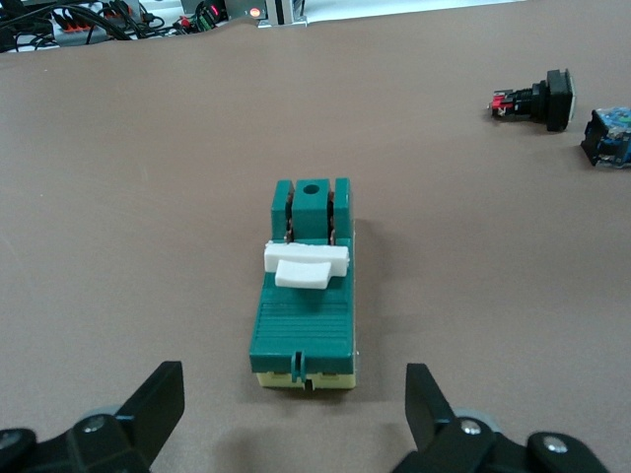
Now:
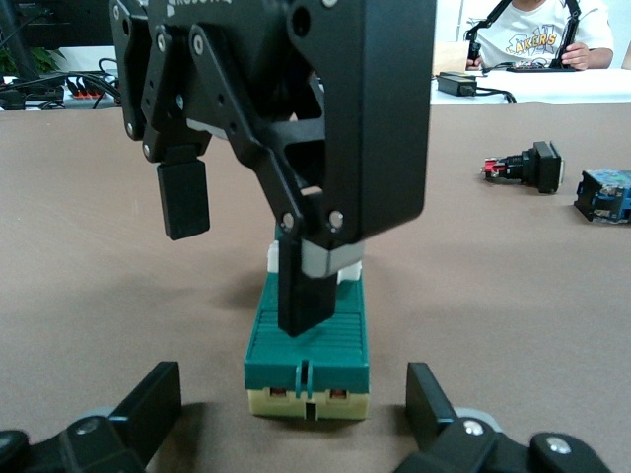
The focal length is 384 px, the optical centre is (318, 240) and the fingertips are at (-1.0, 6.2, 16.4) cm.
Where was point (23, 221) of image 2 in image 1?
[45, 197]
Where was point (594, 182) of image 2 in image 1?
[601, 126]
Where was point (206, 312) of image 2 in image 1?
[218, 291]
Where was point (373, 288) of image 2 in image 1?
[365, 257]
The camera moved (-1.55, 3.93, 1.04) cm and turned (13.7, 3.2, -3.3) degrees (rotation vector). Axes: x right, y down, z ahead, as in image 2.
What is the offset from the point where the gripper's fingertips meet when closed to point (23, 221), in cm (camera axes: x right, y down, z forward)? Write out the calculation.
Same point in image 1: (45, 197)
Lens distortion: small
With the camera's turn undone = (45, 197) rotated by (-13.7, -3.2, 3.3) degrees = (13, 272)
Disparity in y = 272 − 221 = 51 px
Pixels from centre = 272 − 240 = 32 px
Depth = (focal length × move down − pixels from centre × move ahead) ÷ disparity = (384 × 3.93 − 32 × 1.04) ÷ 51 = (1509.12 − 33.28) ÷ 51 = 1475.84 ÷ 51 = 28.9 cm
Right of the camera ≈ -22.5 cm
Down from the camera ≈ -1.5 cm
From the fingertips = (right, down, depth) − fingertips = (-22.5, -1.5, 28.9) − (-1.0, 6.2, 16.4) = (-21.5, -7.7, 12.5) cm
Between the fingers? no
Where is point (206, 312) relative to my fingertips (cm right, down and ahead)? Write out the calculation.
Same point in image 1: (218, 291)
Lens distortion: small
With the camera's turn undone = (218, 291) rotated by (-13.7, -3.2, 3.3) degrees = (182, 384)
Disparity in y = 384 − 312 = 72 px
Pixels from centre = 384 − 240 = 144 px
Depth = (focal length × move down − pixels from centre × move ahead) ÷ disparity = (384 × 3.93 − 144 × 1.04) ÷ 72 = (1509.12 − 149.76) ÷ 72 = 1359.36 ÷ 72 = 18.9 cm
Right of the camera = (x − centre x) × depth ÷ focal length = (206 − 318) × 18.9 ÷ 384 = -5.5 cm
Down from the camera = (y − centre y) × depth ÷ focal length = (312 − 240) × 18.9 ÷ 384 = 3.5 cm
From the fingertips = (right, down, depth) − fingertips = (-5.5, 3.5, 18.9) − (-1.0, 6.2, 16.4) = (-4.5, -2.7, 2.5) cm
Between the fingers? no
